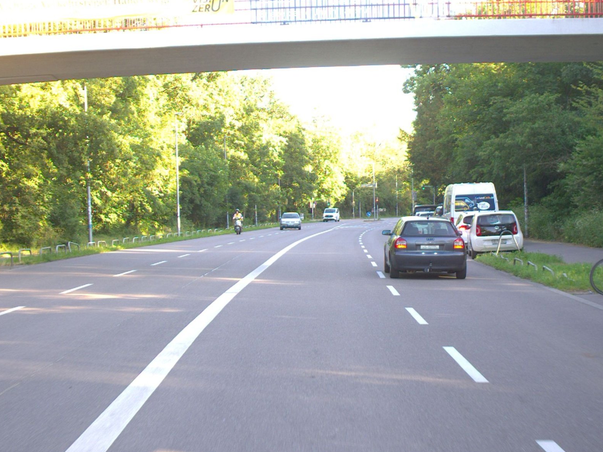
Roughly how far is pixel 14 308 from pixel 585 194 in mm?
35107

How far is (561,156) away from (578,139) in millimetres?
1102

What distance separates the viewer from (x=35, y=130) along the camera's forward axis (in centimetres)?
5104

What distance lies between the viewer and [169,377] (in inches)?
468

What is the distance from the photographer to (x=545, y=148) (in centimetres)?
5258

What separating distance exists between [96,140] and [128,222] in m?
23.8

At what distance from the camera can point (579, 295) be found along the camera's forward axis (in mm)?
23602

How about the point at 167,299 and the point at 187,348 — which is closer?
the point at 187,348

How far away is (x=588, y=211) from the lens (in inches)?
1953

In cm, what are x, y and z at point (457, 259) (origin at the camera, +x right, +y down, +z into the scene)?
(332, 71, 2801)

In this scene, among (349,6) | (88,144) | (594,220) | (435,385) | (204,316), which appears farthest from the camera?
(88,144)

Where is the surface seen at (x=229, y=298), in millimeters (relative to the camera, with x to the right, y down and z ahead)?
(-1198, 1208, 21985)

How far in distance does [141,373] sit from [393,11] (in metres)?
20.9

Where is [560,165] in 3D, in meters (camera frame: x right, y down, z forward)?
(10.45, -2.44, 53.08)

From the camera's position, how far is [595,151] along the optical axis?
47.3m

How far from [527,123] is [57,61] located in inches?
1131

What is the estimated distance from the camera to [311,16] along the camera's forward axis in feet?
104

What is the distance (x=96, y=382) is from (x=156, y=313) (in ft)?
23.9

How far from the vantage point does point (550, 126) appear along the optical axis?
50.2m

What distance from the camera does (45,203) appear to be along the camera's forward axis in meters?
54.4

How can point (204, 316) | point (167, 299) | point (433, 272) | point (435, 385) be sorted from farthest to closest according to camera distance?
point (433, 272) > point (167, 299) > point (204, 316) > point (435, 385)

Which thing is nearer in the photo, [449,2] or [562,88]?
[449,2]
